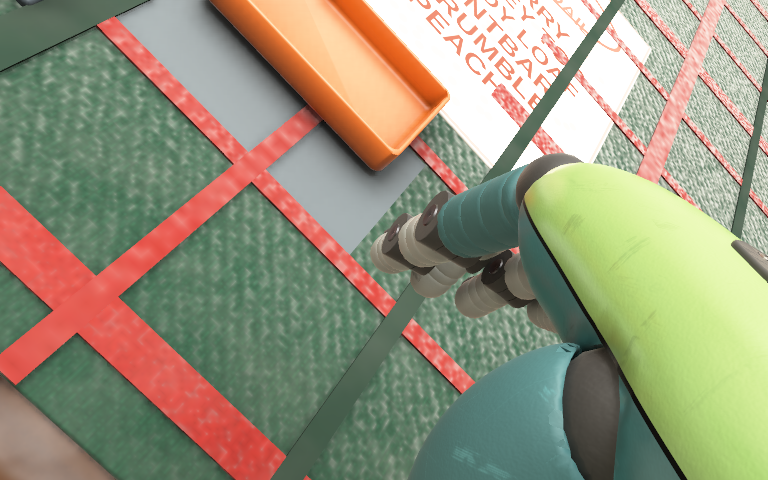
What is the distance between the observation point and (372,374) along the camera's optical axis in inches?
13.34

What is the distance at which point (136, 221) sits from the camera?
30.5cm

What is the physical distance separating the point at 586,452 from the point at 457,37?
0.452 metres

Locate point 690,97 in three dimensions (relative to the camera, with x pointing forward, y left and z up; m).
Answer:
(0.712, -0.317, 0.147)

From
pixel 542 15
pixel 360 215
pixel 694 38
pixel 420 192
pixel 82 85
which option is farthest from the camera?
pixel 694 38

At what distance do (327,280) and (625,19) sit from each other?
505 mm

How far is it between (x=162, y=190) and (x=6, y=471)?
0.133 m

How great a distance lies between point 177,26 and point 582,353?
324 millimetres

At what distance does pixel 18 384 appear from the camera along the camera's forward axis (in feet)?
0.825

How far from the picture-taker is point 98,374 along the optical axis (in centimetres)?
26.9

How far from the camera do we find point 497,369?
4.23 inches

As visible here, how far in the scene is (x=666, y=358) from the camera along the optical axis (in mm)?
86

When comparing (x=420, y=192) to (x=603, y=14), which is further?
(x=603, y=14)

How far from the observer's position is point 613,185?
0.396ft

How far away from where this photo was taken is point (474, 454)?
10.0 centimetres

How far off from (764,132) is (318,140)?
62.5cm

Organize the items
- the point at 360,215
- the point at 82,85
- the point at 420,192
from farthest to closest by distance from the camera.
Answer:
the point at 420,192 → the point at 360,215 → the point at 82,85

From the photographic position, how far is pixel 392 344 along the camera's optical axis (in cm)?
35.4

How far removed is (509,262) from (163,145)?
192 millimetres

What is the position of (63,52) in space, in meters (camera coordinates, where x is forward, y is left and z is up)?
(0.319, 0.149, 0.087)

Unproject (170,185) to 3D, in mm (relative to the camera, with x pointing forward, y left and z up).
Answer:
(322, 100, 25)

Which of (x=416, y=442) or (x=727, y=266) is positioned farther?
(x=416, y=442)

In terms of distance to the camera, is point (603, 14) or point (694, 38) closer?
point (603, 14)
